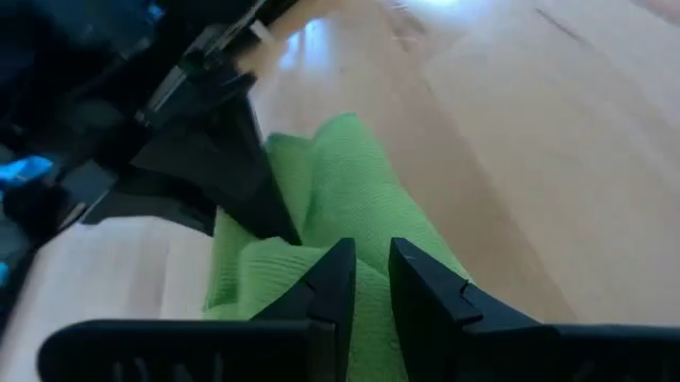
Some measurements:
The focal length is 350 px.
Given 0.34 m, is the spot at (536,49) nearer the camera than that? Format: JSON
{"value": true}
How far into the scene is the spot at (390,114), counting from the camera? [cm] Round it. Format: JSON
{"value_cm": 21}
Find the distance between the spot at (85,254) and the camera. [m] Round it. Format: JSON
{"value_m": 0.38}
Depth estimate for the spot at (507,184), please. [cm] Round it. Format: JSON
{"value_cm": 15}
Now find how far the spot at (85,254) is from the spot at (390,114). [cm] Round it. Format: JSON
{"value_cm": 38}
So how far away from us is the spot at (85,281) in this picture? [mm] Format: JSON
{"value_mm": 350}
